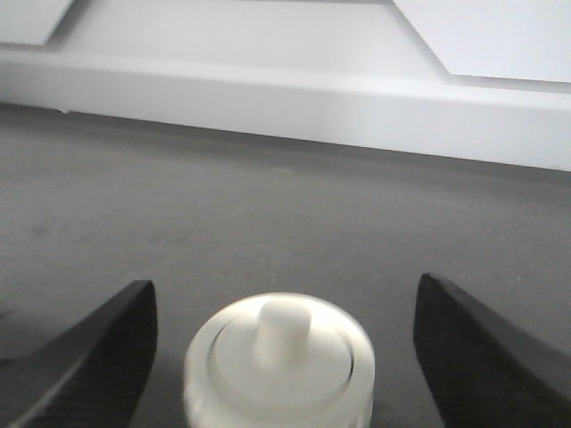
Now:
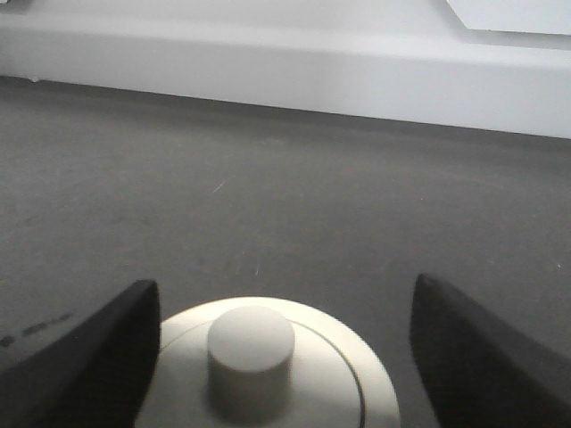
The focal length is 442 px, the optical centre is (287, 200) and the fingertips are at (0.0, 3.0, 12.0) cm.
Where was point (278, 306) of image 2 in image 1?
[297, 301]
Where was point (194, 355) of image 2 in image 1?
[247, 328]
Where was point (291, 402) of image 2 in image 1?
[308, 354]
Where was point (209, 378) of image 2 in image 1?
[256, 340]
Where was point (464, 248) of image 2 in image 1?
[443, 263]
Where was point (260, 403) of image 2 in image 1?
[288, 354]
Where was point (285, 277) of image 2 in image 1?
[296, 286]
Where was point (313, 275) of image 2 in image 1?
[319, 285]
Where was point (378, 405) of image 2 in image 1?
[362, 363]
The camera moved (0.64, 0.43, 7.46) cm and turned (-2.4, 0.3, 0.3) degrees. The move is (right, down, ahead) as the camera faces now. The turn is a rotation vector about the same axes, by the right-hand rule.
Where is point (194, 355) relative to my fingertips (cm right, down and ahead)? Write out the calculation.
Same point in image 1: (247, 328)
Lens distortion: small
Without the rotation = (247, 328) rotated by (2.4, -0.3, -0.3) degrees = (246, 308)
Shift in x = 246 - 194 = 52 px
Pixels from centre = 246 - 287 = -41 px
Depth = (focal length * move right - pixels from centre * move ahead) / shift = (442 * 0.64 - (-41) * 7.46) / 52 = (282.88 - (-305.86)) / 52 = 588.74 / 52 = 11.3 cm
Right of the camera = (x - centre x) * depth / focal length = (194 - 287) * 11.3 / 442 = -2.4 cm
Down from the camera = (y - centre y) * depth / focal length = (355 - 200) * 11.3 / 442 = 4.0 cm
From the fingertips = (right, down, depth) - fingertips = (-2.4, 4.0, 11.3) - (0.0, 3.0, 12.0) = (-2.4, 1.0, -0.7) cm
Would closing now pinch that exact spot? maybe
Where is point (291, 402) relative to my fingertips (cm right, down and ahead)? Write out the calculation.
Same point in image 1: (308, 354)
Lens distortion: small
Without the rotation = (308, 354) rotated by (2.4, -0.3, -0.3) degrees = (306, 333)
Shift in y = 333 - 402 = -69 px
Pixels from centre = 333 - 200 = 133 px
Depth = (focal length * move down - pixels from centre * move ahead) / shift = (442 * 0.43 - 133 * 7.46) / (-69) = (190.06 - 992.18) / (-69) = -802.12 / (-69) = 11.6 cm
Right of the camera = (x - centre x) * depth / focal length = (291 - 287) * 11.6 / 442 = 0.1 cm
Down from the camera = (y - centre y) * depth / focal length = (402 - 200) * 11.6 / 442 = 5.3 cm
From the fingertips = (right, down, depth) - fingertips = (0.1, 5.3, 11.6) - (0.0, 3.0, 12.0) = (0.1, 2.3, -0.4) cm
Would closing now pinch that exact spot? no
